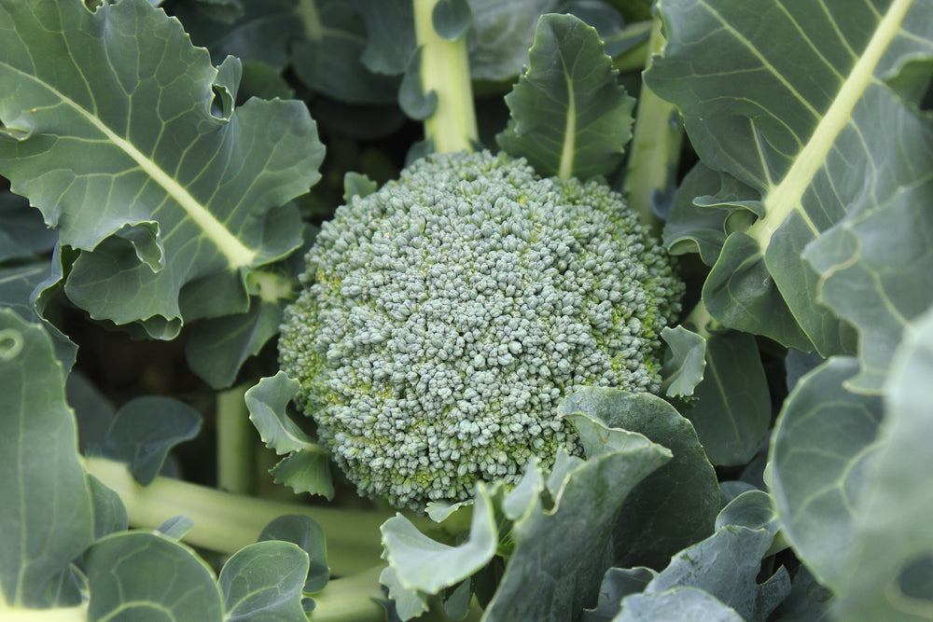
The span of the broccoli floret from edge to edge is 149 mm.
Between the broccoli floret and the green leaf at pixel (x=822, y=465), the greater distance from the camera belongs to the broccoli floret.
